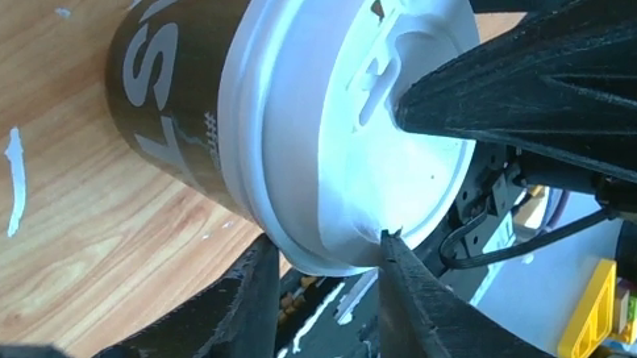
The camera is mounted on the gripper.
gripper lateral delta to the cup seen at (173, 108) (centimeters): left 4
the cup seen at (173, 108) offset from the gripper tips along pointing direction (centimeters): 3
